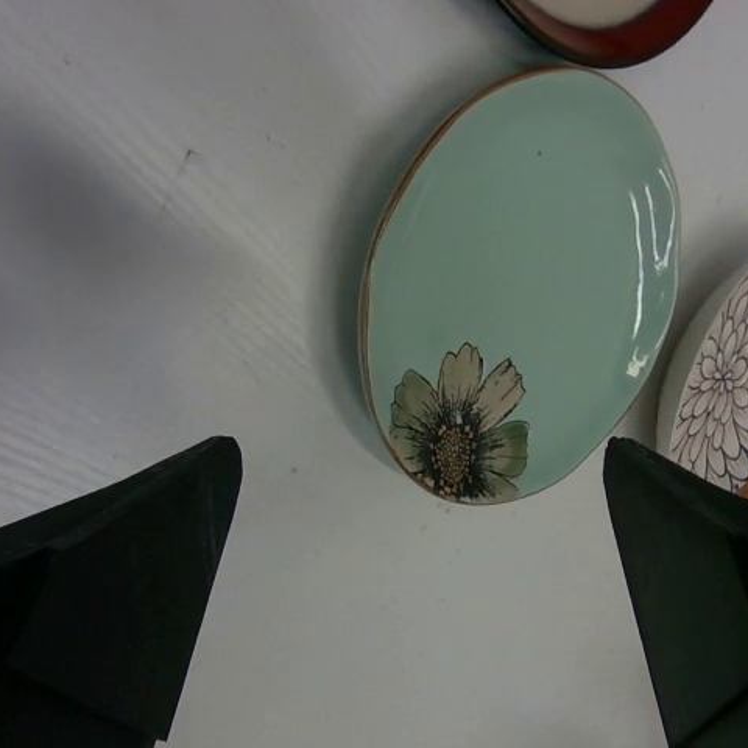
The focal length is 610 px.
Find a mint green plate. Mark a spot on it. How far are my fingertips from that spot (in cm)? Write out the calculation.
Where the fingertips would meet: pixel (419, 449), depth ~ 14.9 cm
Mint green plate: pixel (521, 281), depth ~ 27.7 cm
Ahead = object depth - fingertip depth = 27.7 - 14.9 = 12.8 cm
Right of the fingertips ~ 4.1 cm
Down from the fingertips ~ -6.2 cm
Total distance = sqrt(ahead**2 + right**2 + down**2) = sqrt(12.8**2 + 4.1**2 + (-6.2)**2) = 14.8 cm
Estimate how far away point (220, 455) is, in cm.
13.5
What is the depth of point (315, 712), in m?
0.293
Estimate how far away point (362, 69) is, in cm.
20.6
